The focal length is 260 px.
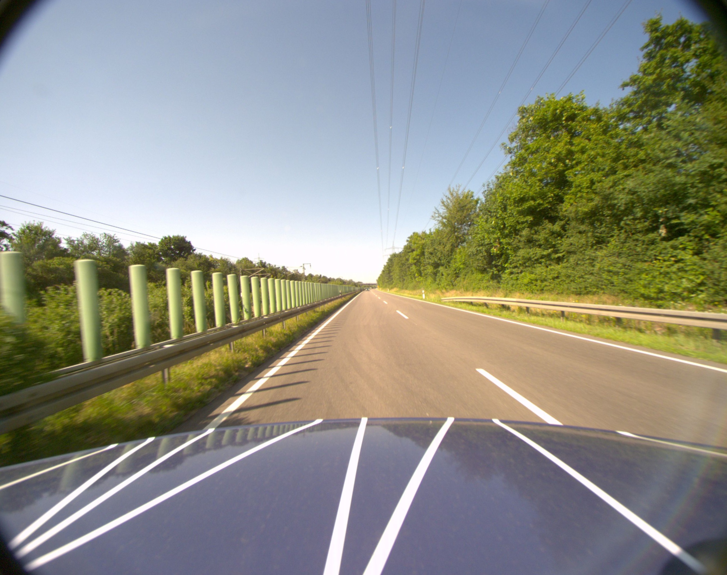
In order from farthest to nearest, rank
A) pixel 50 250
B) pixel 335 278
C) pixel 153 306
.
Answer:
pixel 335 278, pixel 50 250, pixel 153 306

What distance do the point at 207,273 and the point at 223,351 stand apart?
195 ft

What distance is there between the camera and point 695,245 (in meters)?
8.00

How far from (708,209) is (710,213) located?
0.65 meters

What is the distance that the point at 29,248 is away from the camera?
97.1 ft

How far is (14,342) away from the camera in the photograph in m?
2.06

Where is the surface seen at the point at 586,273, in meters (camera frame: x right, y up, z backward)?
(10.16, 0.78, -11.70)

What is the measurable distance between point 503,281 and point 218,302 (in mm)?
19569

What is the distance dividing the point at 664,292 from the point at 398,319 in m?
9.41

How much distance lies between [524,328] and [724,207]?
244 inches

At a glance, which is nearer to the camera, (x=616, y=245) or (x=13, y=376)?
(x=13, y=376)

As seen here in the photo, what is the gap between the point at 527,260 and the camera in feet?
52.2

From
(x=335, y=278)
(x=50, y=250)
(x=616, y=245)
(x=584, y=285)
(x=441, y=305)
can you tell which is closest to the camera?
(x=616, y=245)

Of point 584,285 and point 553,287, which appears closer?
point 584,285

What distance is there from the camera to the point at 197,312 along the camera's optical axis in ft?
16.2

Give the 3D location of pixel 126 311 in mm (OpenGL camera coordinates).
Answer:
(-3370, -294, -3604)

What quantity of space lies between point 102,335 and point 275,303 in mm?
4769

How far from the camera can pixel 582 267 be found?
12.2 m

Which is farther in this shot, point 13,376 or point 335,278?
point 335,278

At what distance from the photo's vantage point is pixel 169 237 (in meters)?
58.9

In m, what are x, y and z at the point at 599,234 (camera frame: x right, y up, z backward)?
(10.25, 2.45, -11.15)

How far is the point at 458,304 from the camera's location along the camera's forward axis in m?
18.6

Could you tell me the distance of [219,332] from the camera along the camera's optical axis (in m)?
5.62
